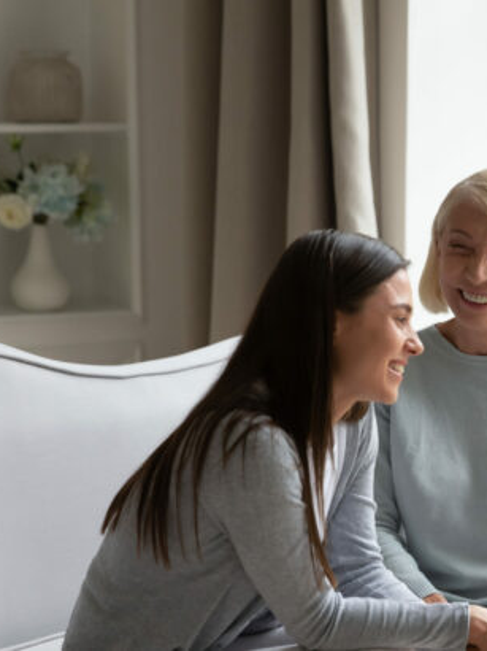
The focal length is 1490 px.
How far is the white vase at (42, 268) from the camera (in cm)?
365.4
